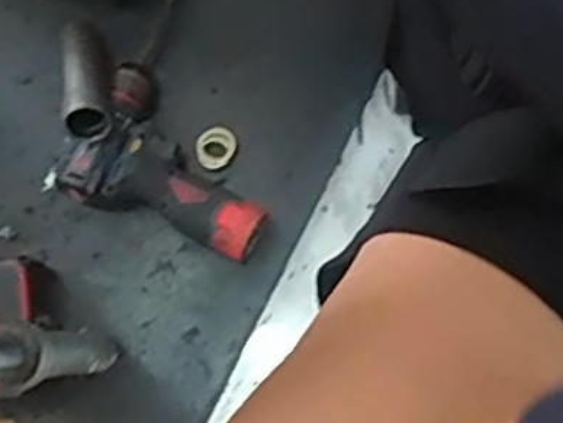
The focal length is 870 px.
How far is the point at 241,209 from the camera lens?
0.794m

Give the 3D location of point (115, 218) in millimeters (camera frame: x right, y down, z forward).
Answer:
(-158, 5, 861)

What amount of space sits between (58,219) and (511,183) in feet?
1.910

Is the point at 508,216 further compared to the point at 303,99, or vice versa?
the point at 303,99

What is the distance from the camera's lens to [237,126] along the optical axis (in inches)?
34.21

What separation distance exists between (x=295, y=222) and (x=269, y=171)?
2.24 inches

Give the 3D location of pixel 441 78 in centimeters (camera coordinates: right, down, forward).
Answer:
(7.5, -6.2, 40.4)

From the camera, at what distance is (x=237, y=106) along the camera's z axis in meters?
0.876

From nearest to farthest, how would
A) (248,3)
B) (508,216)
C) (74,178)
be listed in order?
(508,216), (74,178), (248,3)

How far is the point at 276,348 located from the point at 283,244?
0.098 m

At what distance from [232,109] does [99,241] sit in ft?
0.591

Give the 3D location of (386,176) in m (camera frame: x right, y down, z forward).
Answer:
(0.103, -0.035, 0.854)

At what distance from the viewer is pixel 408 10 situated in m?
0.426

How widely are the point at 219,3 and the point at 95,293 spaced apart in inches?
12.25

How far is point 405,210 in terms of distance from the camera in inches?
17.62

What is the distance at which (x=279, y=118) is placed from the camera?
0.869m

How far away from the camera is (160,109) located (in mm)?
873

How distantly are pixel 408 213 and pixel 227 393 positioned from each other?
419 millimetres

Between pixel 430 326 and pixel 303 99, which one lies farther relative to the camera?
pixel 303 99

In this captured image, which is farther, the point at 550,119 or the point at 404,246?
the point at 404,246

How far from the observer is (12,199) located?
864 mm

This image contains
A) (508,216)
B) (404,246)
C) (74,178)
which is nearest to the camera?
(508,216)

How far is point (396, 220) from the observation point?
0.458 meters
